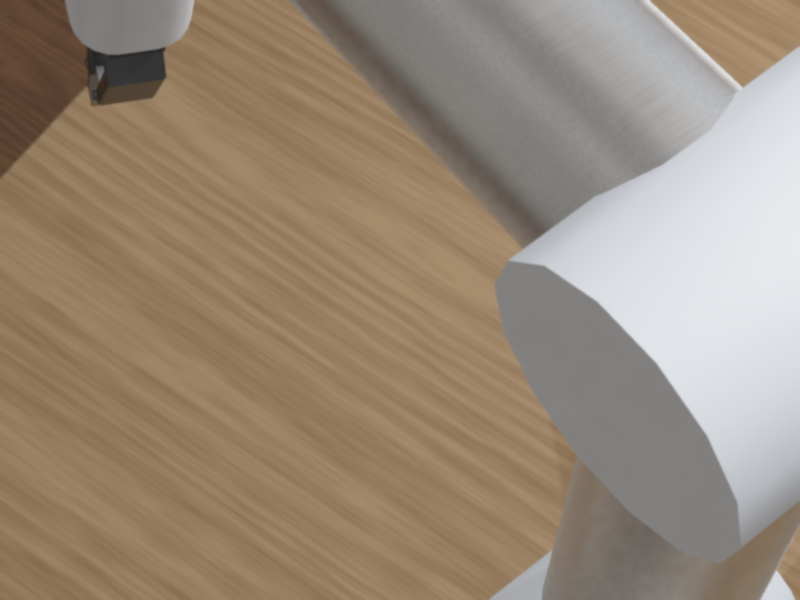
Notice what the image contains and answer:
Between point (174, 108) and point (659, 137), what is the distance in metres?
0.69

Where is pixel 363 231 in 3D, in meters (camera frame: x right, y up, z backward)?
(-0.019, 0.036, -1.275)

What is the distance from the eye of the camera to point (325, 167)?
50.92 inches

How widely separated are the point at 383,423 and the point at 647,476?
22.53 inches

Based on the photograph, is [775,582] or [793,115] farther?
[775,582]

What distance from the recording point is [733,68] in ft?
4.32

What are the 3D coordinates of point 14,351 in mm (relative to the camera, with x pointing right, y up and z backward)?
(-198, -26, -1246)

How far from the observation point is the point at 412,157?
1295mm

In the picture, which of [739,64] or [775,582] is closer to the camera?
[775,582]

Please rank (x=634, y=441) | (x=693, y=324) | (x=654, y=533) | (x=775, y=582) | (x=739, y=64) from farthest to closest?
(x=739, y=64) → (x=775, y=582) → (x=654, y=533) → (x=634, y=441) → (x=693, y=324)

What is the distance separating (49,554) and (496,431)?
9.05 inches

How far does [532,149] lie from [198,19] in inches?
27.36

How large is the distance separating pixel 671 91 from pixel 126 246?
2.138ft

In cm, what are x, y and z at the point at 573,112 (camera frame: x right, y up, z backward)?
(4.7, 5.1, -66.3)

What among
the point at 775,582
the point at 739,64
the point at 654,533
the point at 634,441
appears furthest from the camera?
the point at 739,64

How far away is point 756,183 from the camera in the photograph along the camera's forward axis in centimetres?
62.4

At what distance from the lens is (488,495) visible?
120.4 centimetres

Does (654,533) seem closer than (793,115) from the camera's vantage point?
No

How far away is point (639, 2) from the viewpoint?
27.31 inches

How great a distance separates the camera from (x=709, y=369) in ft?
1.98

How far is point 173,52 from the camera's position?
1329 mm

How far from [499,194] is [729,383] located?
0.11 m

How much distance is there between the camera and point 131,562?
3.909 feet
